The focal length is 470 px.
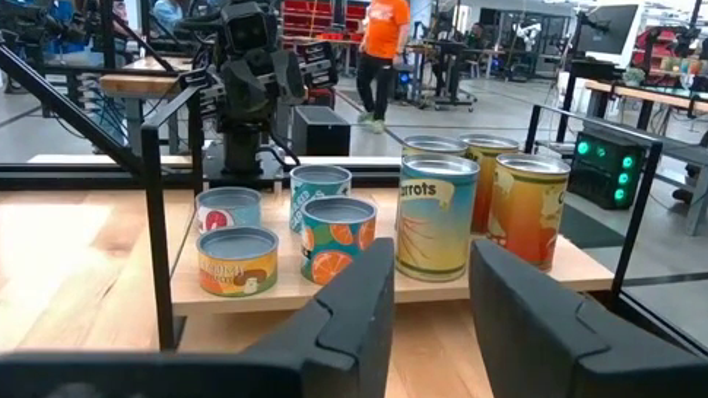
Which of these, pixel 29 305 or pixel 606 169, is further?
pixel 606 169

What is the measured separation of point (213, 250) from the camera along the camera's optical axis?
38.3cm

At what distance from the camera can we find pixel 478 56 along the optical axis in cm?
489.9

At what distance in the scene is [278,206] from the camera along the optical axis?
0.647 meters

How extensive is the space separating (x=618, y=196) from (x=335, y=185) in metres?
3.629

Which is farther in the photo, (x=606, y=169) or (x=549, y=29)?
(x=549, y=29)

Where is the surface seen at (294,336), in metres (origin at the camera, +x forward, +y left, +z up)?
(0.063, 0.008, -0.018)

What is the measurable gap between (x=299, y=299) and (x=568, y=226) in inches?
125.33

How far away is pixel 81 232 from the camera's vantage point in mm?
548

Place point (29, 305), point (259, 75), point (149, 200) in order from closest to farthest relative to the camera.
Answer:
point (149, 200), point (29, 305), point (259, 75)

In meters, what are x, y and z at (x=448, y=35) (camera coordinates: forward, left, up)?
(4.945, -1.027, 1.767)

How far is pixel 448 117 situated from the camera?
14.236 ft

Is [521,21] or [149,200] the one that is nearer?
[149,200]

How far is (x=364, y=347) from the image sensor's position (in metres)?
0.065

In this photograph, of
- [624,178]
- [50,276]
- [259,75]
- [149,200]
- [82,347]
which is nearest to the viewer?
[149,200]

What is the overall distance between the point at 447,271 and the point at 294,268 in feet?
0.439

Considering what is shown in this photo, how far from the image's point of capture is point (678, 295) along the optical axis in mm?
2192

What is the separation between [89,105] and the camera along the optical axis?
2.069 m

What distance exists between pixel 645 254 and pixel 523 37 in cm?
295.2

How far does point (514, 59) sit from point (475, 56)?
41.7cm

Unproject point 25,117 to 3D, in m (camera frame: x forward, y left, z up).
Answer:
(3.287, 2.218, 0.556)

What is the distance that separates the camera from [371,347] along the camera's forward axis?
72mm

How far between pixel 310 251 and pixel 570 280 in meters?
0.253
